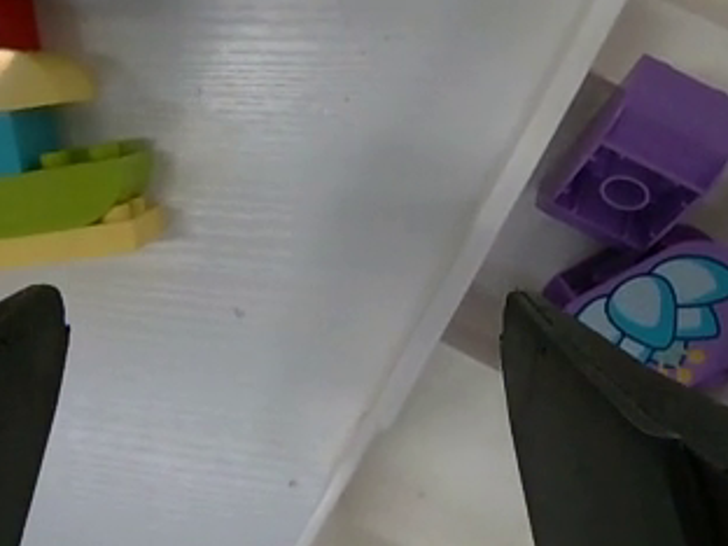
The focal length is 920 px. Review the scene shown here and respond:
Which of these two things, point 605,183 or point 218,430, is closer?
point 605,183

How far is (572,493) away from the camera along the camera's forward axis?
113 millimetres

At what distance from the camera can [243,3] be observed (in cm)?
28.7

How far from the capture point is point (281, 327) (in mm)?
309

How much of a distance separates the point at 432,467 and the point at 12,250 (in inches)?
6.04

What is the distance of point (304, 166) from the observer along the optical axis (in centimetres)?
29.7

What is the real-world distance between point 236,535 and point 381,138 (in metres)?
0.147

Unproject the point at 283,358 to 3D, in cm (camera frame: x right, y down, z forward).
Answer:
(-2.7, 2.8, 31.1)

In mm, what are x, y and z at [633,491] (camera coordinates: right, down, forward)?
(26, 21, 92)

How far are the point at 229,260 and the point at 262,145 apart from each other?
0.040 meters

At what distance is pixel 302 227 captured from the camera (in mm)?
301

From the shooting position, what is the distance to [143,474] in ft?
1.061

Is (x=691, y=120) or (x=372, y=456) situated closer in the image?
(x=691, y=120)

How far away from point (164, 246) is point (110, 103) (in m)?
0.051

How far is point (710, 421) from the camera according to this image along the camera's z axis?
0.309 feet

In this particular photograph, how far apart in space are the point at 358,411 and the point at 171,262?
80 millimetres

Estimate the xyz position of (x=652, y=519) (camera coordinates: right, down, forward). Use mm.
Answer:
(26, 22, 87)

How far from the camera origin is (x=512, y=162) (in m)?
0.232

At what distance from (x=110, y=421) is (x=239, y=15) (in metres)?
0.146

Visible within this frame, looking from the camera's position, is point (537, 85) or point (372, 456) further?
point (372, 456)

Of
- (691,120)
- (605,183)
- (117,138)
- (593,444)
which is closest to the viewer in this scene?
(593,444)

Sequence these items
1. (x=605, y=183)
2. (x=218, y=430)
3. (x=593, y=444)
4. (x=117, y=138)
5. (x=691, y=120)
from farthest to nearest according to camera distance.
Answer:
1. (x=218, y=430)
2. (x=117, y=138)
3. (x=605, y=183)
4. (x=691, y=120)
5. (x=593, y=444)

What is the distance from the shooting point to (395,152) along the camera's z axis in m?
0.294
